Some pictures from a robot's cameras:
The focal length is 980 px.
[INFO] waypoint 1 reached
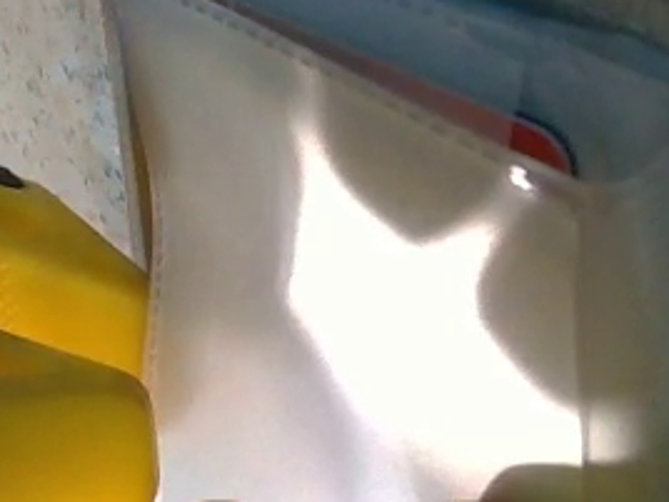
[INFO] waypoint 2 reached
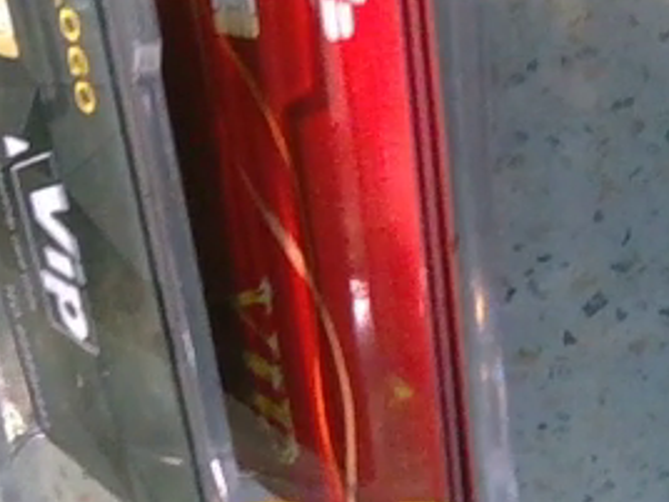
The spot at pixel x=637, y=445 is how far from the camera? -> I'd estimate 18.0 centimetres.
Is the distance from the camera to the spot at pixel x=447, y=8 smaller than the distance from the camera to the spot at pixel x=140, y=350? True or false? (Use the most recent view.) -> True.
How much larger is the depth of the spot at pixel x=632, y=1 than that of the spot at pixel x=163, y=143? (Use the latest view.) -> Close to 4.2 centimetres.
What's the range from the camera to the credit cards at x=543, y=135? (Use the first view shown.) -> Roughly 7.2 centimetres from the viewpoint.
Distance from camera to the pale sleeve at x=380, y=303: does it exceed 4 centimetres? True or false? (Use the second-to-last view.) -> True.
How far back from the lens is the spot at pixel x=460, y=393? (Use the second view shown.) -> I'd say 10.5 centimetres.
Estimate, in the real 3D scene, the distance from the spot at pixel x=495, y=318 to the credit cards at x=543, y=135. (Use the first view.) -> approx 1.9 centimetres
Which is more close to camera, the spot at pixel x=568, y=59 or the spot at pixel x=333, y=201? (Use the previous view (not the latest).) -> Closer: the spot at pixel x=568, y=59
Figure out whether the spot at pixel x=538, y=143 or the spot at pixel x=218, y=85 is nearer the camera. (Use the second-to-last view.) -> The closer one is the spot at pixel x=538, y=143.
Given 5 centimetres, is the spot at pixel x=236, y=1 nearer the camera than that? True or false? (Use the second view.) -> False.
